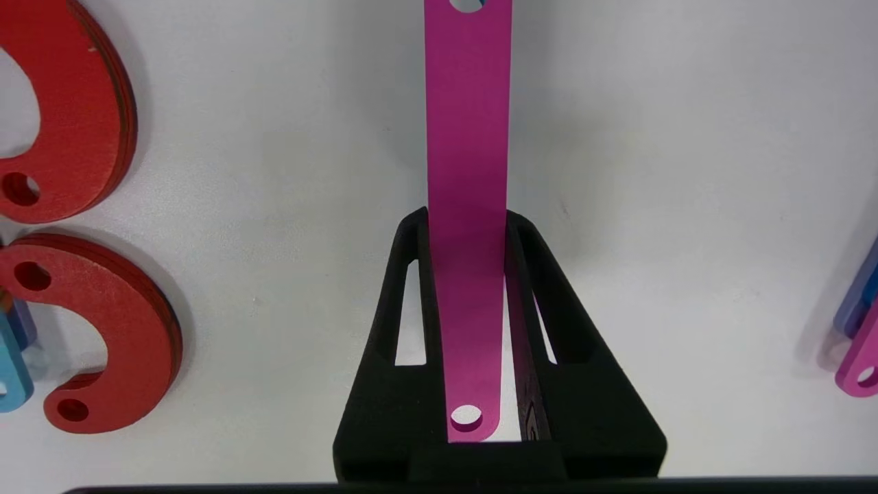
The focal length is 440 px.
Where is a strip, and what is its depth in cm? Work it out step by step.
Position in the image: (467, 136)
Opposite edges: (429, 220), (505, 220)
Size in the image = 505 - 429 = 76 px
Real size ~ 1.9 cm
Distance = focal length * real size / size in the image = 440 * 1.9 / 76 = 11.0 cm
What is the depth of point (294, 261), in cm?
14.3
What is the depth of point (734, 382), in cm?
17.1
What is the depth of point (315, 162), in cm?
13.3
